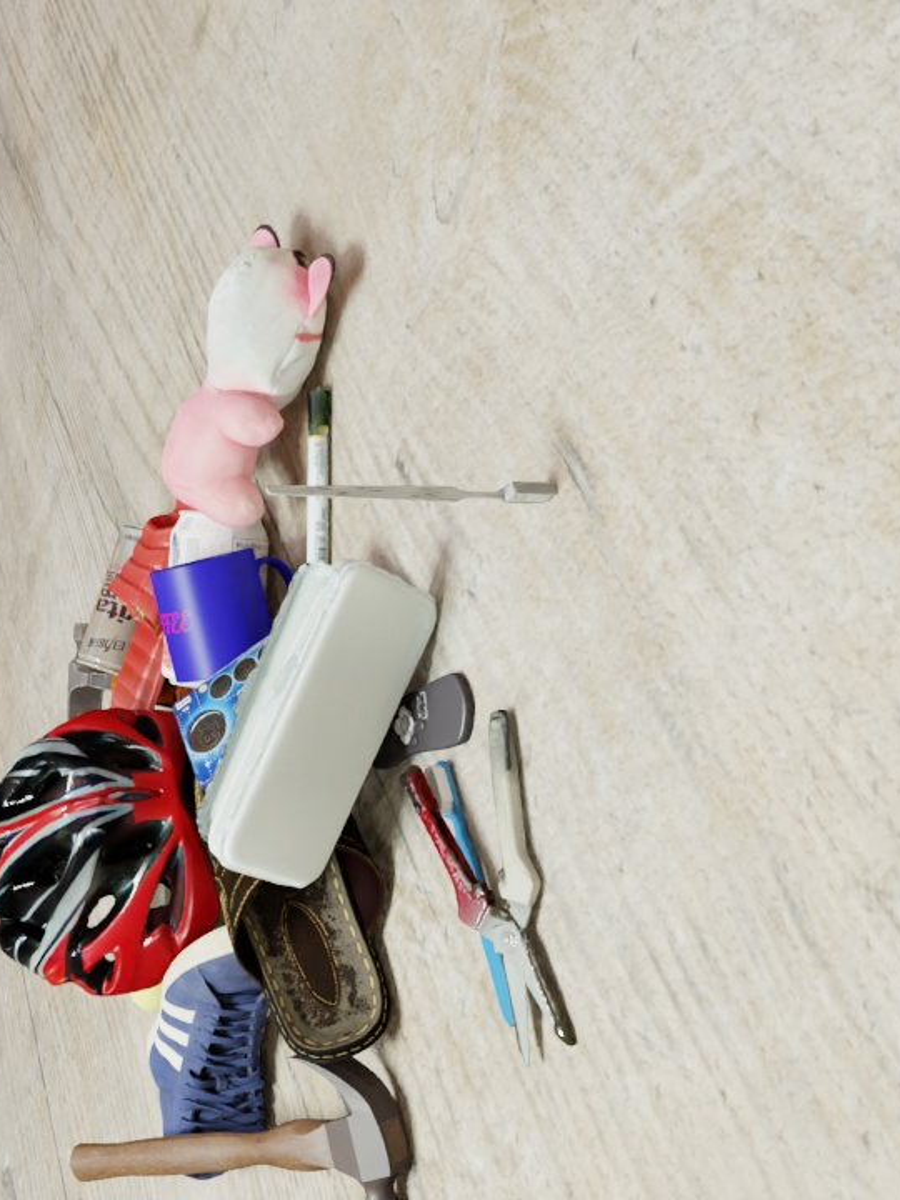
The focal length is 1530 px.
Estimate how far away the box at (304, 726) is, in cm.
99.3
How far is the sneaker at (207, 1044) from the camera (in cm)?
114.1
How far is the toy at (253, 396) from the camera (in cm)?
114.5
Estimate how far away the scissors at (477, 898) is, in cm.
87.9
